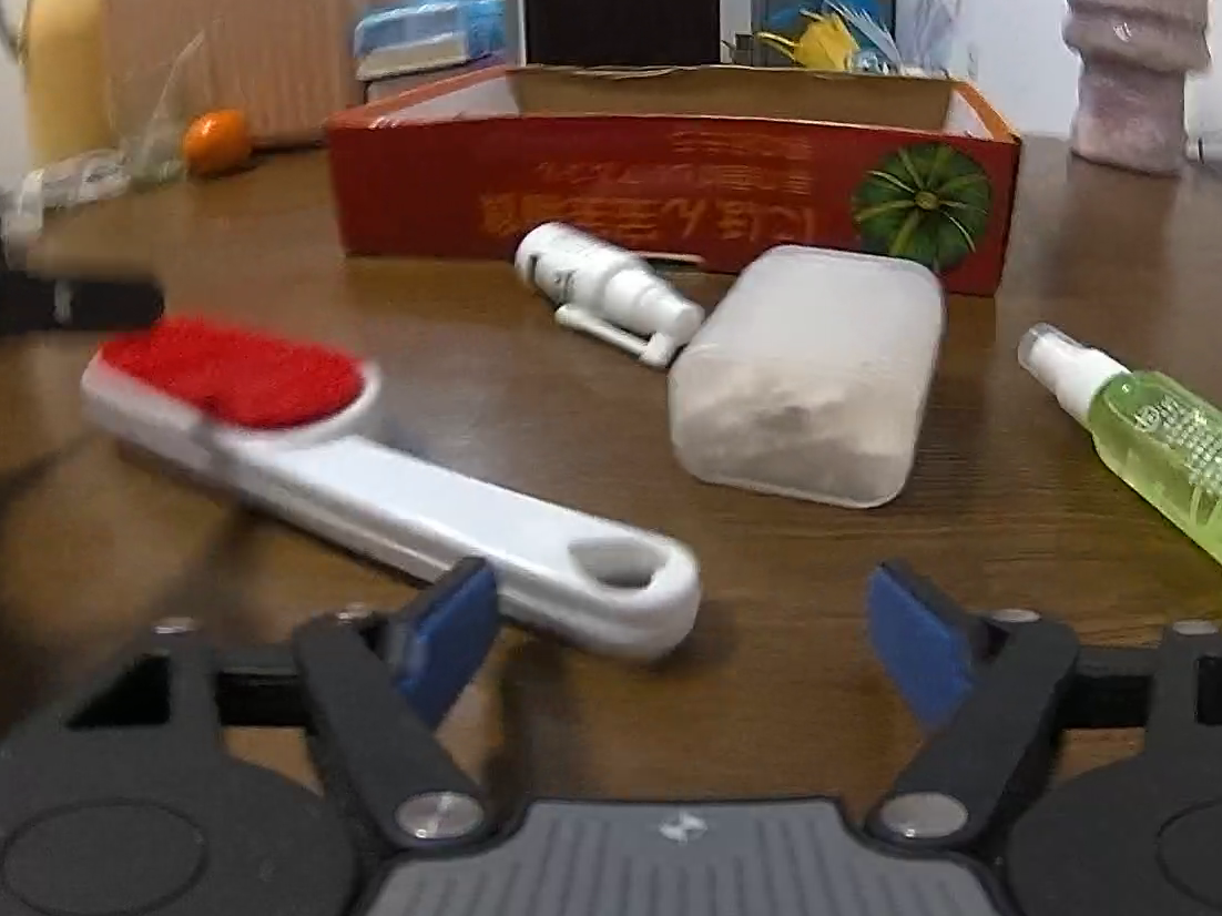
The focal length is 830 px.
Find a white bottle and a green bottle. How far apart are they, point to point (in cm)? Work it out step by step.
White bottle: at (606, 292), depth ≈ 29.8 cm
Green bottle: at (1210, 477), depth ≈ 17.5 cm
Difference in the image plane ≈ 17.0 cm
Depth difference = 29.8 - 17.5 = 12.3 cm
Distance = sqrt(difference in the image plane^2 + depth difference^2) = sqrt(17.0^2 + 12.3^2) = 21.0 cm
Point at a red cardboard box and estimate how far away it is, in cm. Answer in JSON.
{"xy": [716, 166], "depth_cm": 34.1}
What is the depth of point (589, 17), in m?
4.60
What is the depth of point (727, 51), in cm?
455.4
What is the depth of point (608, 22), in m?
4.61
